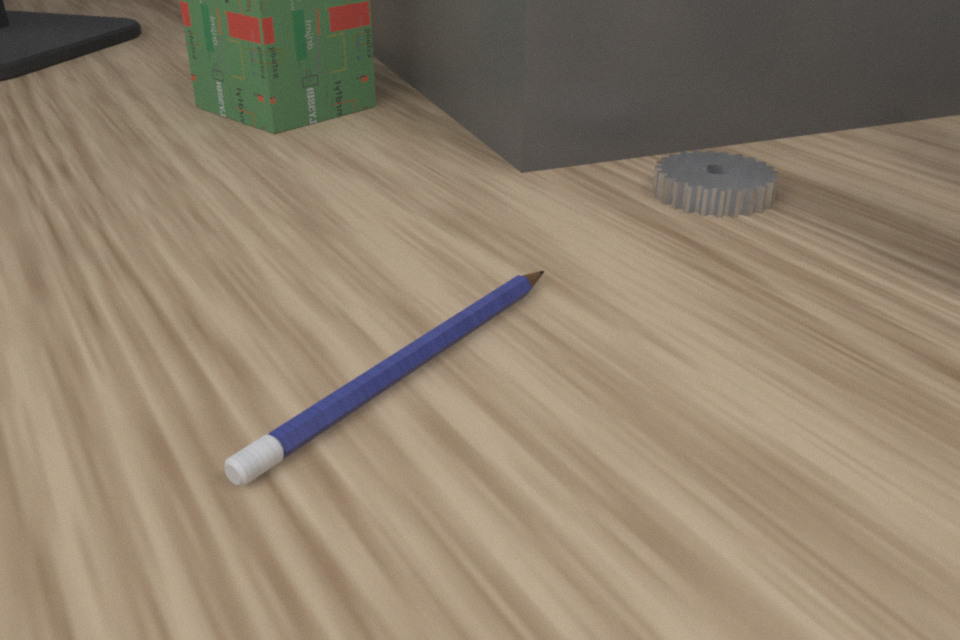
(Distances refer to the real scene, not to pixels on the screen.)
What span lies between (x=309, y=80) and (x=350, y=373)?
24.6cm

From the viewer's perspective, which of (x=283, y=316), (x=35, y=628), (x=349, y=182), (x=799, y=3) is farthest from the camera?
(x=799, y=3)

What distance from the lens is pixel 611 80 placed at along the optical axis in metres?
0.389

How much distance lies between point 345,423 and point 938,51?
389 mm

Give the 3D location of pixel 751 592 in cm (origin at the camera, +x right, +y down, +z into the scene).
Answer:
(5.5, 5.5, 17.7)

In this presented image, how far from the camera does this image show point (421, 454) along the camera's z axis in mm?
216

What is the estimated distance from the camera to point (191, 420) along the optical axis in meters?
0.228

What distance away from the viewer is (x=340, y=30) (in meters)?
0.451

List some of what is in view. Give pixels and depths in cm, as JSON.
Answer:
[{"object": "gear", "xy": [715, 183], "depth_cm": 35.1}]

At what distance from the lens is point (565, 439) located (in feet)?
0.727

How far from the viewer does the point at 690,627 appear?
16.9 centimetres

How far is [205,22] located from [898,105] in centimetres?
36.2

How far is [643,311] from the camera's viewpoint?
28.1cm

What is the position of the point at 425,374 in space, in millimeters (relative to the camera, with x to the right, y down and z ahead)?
(-15, 15, 248)

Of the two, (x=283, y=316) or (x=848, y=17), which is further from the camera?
(x=848, y=17)

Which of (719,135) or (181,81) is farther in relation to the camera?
(181,81)

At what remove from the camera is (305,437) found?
0.215 meters

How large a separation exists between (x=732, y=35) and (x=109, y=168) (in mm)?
291
